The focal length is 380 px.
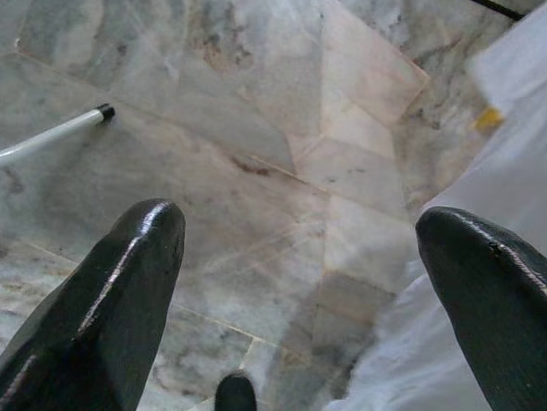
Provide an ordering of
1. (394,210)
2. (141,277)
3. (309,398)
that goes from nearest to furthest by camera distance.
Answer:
(141,277)
(309,398)
(394,210)

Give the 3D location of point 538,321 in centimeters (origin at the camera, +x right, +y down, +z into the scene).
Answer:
(4.5, 2.0, 6.1)

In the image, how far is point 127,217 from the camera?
0.085m

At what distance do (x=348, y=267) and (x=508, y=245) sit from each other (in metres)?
0.675

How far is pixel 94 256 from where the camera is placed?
71mm

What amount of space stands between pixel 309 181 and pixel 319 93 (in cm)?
21.2

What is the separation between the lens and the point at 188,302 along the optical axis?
652 mm

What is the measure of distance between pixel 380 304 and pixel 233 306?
0.929 ft

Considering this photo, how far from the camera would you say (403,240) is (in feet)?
2.520

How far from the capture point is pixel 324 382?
657 mm

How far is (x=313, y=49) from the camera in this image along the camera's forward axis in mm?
857

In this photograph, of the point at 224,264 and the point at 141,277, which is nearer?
the point at 141,277

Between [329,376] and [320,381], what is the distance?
0.064 feet

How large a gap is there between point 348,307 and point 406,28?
711 millimetres

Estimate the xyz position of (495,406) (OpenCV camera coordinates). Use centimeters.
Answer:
(4.3, 3.9, 7.2)

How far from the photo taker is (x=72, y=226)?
65.1 centimetres

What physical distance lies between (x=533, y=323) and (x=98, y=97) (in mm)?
799

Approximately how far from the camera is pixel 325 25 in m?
0.883

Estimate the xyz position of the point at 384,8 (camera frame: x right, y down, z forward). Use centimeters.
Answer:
(28.5, -50.4, 93.5)

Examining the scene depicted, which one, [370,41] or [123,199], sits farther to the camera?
[370,41]

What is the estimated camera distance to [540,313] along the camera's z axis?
0.199 feet

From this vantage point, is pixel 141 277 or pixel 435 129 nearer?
pixel 141 277

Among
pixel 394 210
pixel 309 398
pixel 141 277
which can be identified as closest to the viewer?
pixel 141 277
